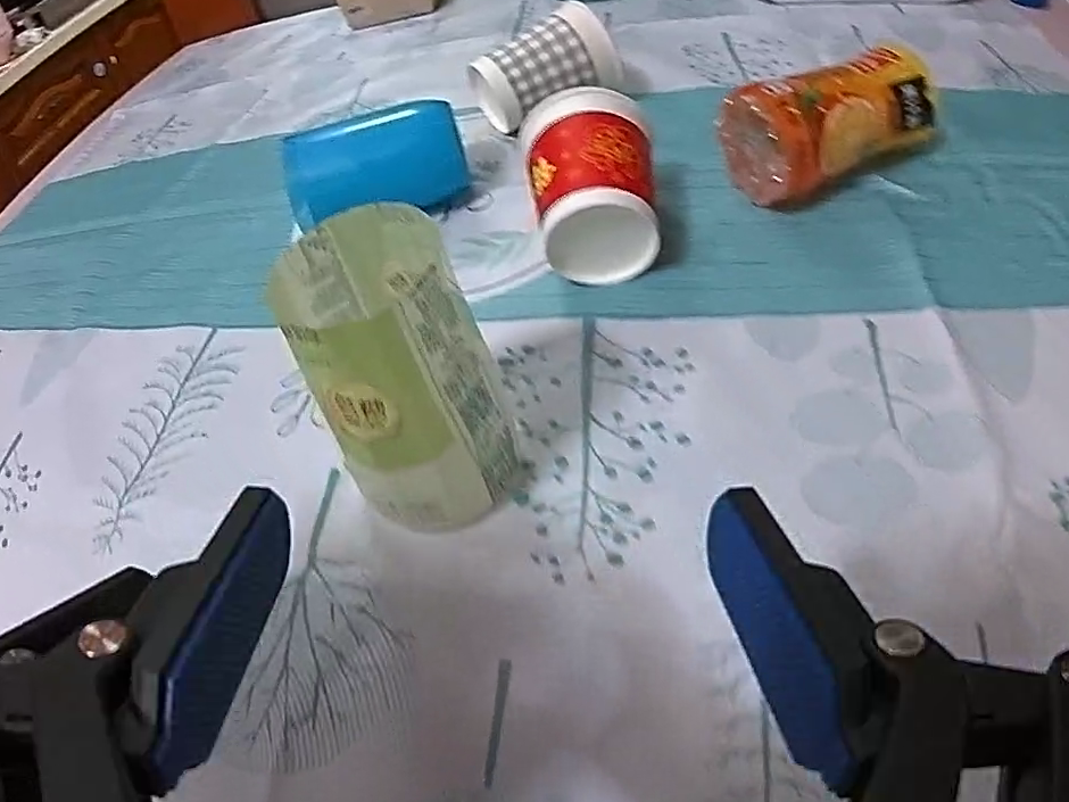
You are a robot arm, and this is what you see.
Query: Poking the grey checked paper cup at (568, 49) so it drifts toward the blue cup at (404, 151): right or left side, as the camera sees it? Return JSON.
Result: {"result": "right"}
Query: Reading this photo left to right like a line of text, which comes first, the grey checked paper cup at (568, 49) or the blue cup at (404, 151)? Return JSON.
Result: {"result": "the blue cup"}
